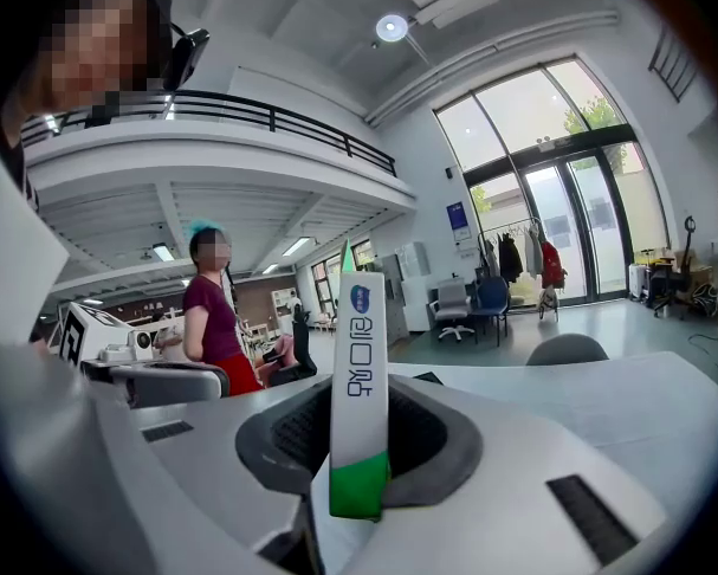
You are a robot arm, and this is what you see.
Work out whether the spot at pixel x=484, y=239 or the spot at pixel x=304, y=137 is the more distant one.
The spot at pixel x=484, y=239, I'd say.
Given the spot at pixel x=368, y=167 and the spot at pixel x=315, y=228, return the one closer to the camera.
the spot at pixel x=368, y=167
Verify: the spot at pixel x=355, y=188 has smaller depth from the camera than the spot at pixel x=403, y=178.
yes
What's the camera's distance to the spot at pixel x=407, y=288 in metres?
It's 3.36 m away.
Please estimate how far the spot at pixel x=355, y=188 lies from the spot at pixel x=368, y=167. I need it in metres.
Roughly 0.50 m in a straight line.
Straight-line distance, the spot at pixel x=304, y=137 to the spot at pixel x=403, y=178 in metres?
approx 2.23 m
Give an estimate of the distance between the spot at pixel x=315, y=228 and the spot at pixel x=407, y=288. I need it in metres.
Best guess: 2.39 m.
